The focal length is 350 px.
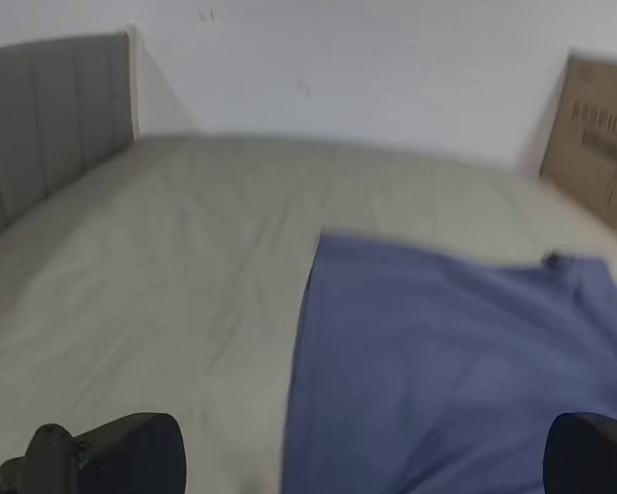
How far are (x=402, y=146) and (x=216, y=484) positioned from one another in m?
1.118

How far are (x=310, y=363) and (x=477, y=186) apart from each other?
0.762 meters

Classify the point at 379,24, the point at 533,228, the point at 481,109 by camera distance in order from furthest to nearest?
the point at 481,109 → the point at 379,24 → the point at 533,228

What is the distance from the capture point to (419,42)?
948 millimetres

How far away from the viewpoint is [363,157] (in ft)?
3.249

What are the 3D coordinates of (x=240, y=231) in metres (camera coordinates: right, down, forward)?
(-0.114, -0.027, 0.574)

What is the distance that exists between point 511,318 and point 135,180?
2.689 feet

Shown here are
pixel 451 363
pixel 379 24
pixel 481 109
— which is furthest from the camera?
pixel 481 109

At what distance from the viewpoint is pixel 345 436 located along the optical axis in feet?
0.906

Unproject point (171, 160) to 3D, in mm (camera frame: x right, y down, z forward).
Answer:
(-377, -233, 887)

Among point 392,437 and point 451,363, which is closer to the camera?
point 392,437

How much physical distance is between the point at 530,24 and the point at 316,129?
33.57 inches

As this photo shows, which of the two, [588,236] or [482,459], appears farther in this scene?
[588,236]

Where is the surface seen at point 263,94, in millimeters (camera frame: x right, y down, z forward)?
(-157, -495, 1061)

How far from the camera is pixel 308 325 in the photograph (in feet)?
1.293

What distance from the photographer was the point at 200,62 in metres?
1.005

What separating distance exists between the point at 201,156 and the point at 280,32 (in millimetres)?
461

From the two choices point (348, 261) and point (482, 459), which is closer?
point (482, 459)

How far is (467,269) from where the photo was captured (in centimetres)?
50.2

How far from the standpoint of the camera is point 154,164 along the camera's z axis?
33.78 inches

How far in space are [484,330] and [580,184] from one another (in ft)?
2.898

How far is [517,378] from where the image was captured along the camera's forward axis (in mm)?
322

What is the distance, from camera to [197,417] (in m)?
0.287
